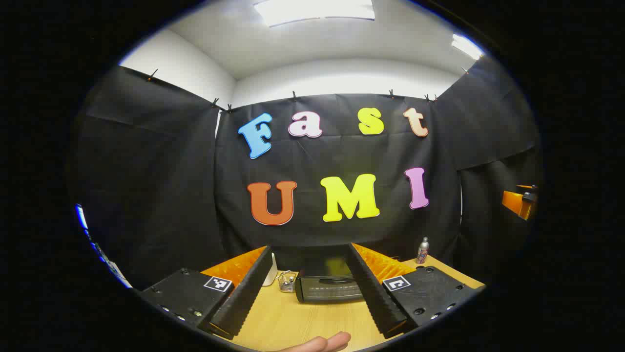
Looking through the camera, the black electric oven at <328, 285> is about 38 centimeters away.
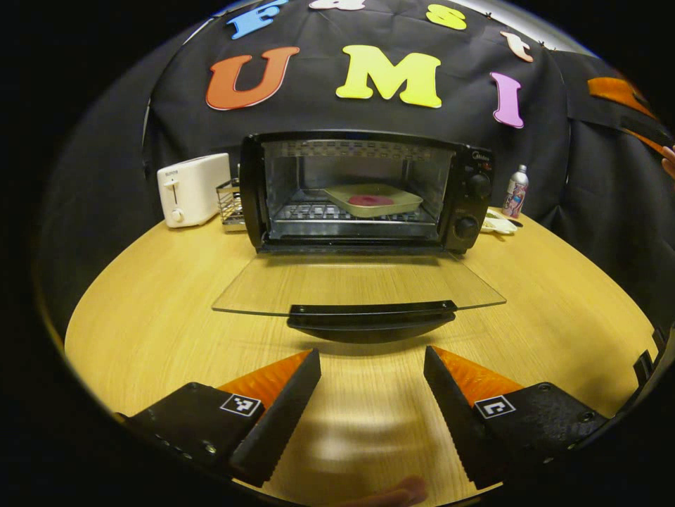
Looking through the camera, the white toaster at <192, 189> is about 35 centimeters away.
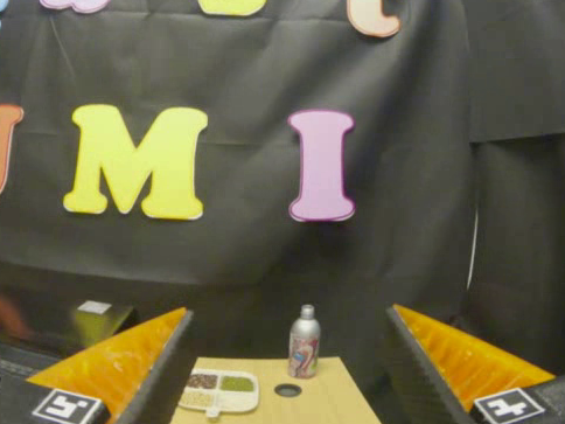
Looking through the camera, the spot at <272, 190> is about 90 centimeters away.
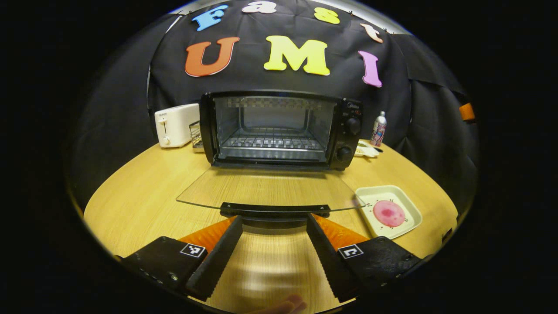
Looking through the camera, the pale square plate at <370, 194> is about 22 centimeters away.
